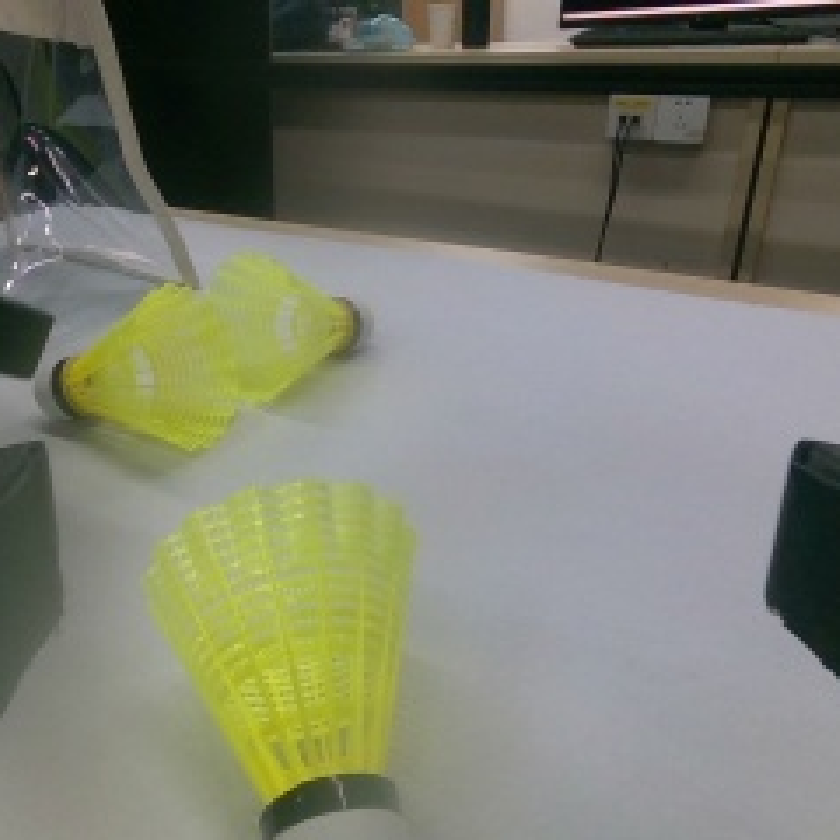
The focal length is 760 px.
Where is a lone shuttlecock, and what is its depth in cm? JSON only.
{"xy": [292, 631], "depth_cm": 15.1}
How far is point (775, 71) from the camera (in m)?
1.311
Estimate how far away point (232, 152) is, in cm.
142.0
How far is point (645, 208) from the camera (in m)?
1.518
